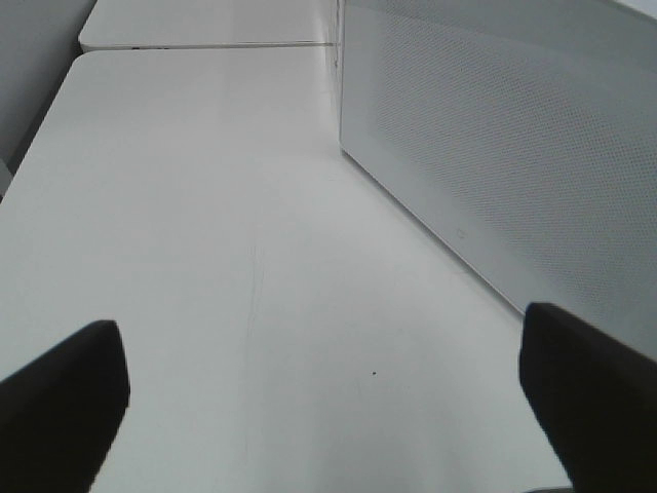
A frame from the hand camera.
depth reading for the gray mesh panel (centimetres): 33.5
